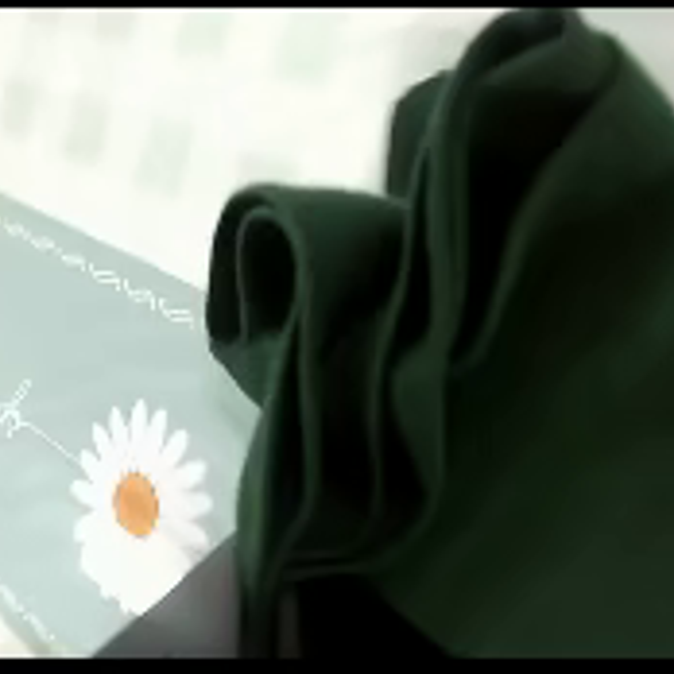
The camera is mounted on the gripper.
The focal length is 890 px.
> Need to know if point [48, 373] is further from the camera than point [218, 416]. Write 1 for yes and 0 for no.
1
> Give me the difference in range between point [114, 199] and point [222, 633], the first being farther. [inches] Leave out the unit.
16.3
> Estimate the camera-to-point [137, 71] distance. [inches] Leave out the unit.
21.6
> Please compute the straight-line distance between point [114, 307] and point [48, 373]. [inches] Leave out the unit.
3.1
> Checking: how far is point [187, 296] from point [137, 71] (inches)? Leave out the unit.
5.9
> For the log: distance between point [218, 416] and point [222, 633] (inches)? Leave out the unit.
13.8
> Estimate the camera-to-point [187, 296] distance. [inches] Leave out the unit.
20.0
